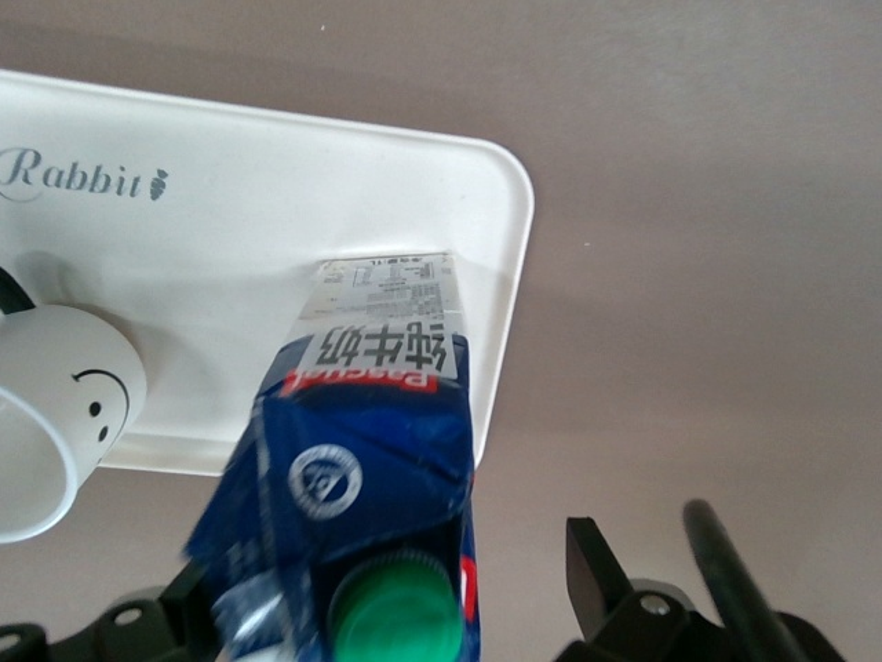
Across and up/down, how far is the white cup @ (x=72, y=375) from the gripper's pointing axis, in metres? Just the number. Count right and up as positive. -0.163, 0.030
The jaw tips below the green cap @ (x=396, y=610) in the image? nope
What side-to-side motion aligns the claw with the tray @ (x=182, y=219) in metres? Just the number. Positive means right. -0.124
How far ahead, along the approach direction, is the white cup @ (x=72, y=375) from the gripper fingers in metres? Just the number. 0.090
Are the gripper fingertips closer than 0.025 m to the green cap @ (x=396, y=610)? nope
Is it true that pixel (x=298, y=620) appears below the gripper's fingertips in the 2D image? yep
